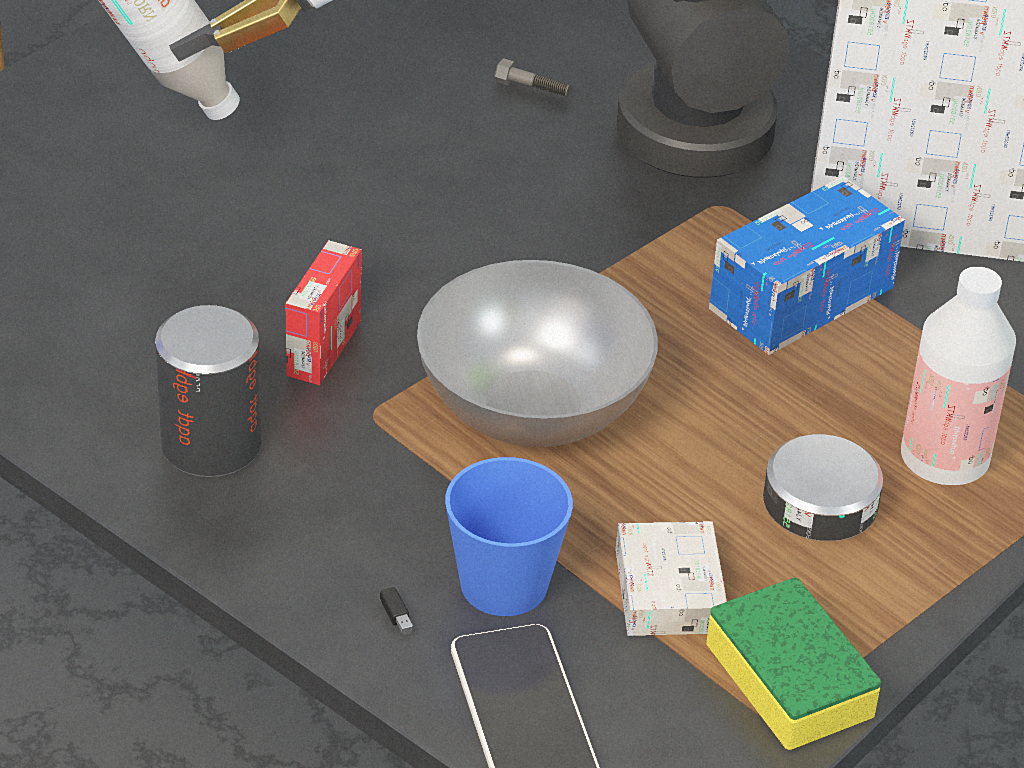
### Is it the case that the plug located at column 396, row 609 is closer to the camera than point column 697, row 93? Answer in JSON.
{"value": true}

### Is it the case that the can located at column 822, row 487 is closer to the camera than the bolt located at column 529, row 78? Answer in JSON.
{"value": true}

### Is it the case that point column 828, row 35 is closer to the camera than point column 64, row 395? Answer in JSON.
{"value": false}

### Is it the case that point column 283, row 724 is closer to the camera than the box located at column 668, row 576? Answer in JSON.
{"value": false}

